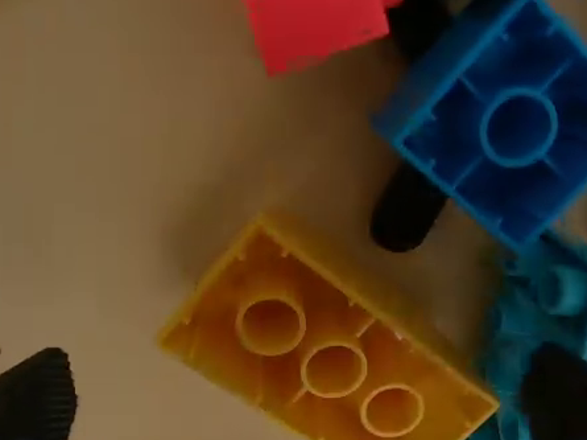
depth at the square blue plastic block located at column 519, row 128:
4 in
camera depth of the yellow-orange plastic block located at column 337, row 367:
5 in
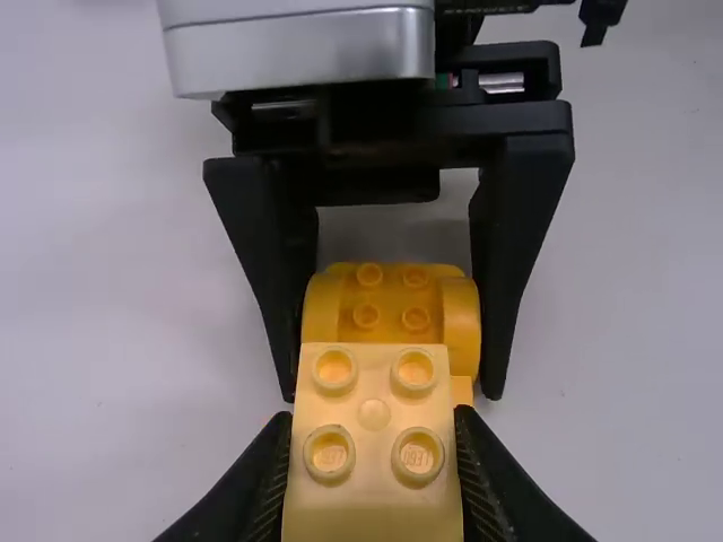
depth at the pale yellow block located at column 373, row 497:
3 in
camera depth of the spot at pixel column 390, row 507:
3 in
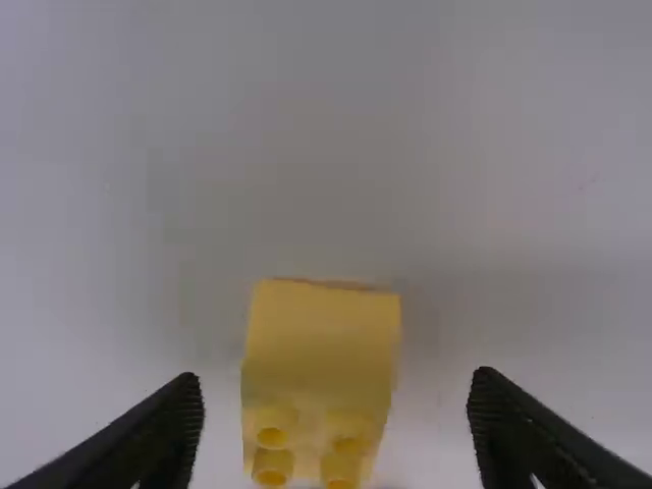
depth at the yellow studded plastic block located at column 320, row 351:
3 in
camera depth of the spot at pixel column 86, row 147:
3 in
